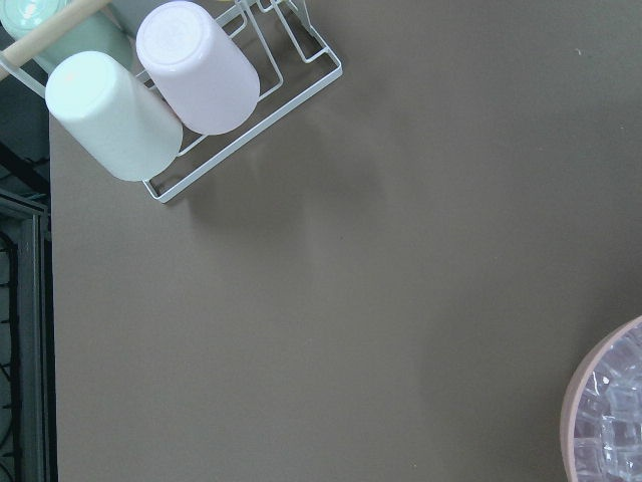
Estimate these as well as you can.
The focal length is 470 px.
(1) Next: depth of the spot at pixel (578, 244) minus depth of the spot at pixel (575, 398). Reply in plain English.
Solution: It's 10.1 cm deeper.
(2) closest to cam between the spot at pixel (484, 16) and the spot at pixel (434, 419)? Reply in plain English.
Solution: The spot at pixel (434, 419) is nearer the lens.
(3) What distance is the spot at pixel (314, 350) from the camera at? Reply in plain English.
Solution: It's 42.7 cm away.
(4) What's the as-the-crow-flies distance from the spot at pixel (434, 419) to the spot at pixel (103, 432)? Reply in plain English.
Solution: My estimate is 30.8 cm.
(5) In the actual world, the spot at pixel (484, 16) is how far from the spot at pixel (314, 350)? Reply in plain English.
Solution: Estimated: 36.8 cm.
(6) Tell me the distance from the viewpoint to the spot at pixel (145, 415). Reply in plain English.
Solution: I'd estimate 43.8 cm.
